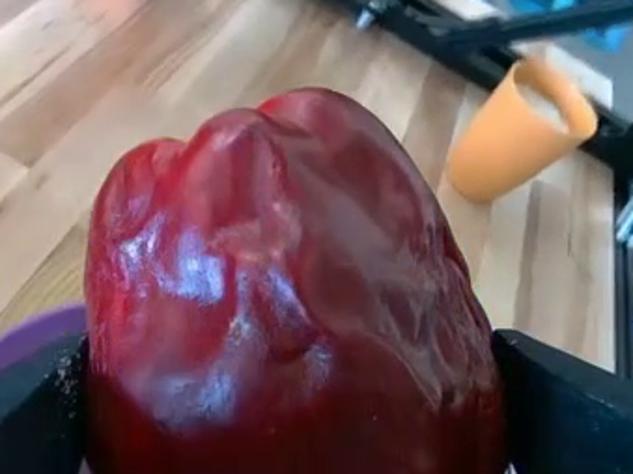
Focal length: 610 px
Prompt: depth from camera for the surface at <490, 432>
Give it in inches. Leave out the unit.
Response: 3.6

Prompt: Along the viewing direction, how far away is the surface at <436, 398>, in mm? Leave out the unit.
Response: 83

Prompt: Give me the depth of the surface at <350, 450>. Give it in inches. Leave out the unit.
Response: 3.0

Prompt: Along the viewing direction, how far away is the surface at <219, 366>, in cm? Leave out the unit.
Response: 7.6

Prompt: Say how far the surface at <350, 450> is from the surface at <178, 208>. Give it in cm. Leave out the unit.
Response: 4.0

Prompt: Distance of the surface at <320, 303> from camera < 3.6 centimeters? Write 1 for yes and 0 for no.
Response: 0

